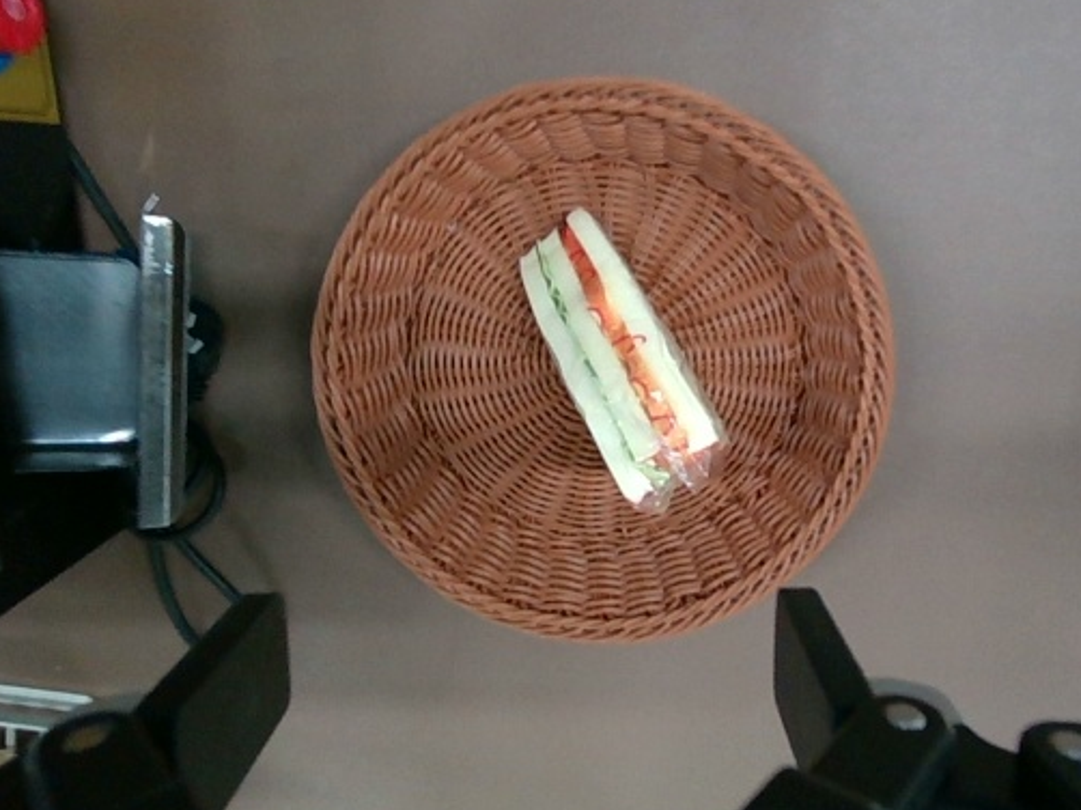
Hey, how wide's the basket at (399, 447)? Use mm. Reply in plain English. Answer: For the basket at (399, 447), the width is 290mm.
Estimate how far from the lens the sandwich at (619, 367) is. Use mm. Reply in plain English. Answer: The camera is separated from the sandwich at (619, 367) by 375mm.
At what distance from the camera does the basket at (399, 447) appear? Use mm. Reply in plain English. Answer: Along the camera's viewing axis, the basket at (399, 447) is 455mm out.
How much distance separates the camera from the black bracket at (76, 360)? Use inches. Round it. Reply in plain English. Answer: Relative to the camera, the black bracket at (76, 360) sits at a depth of 16in.
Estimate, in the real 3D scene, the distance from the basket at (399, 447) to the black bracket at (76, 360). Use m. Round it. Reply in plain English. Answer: The actual distance between the basket at (399, 447) and the black bracket at (76, 360) is close to 0.16m.
